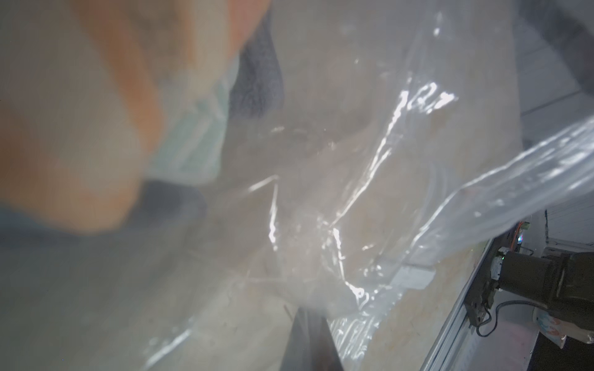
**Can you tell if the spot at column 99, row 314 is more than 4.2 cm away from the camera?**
yes

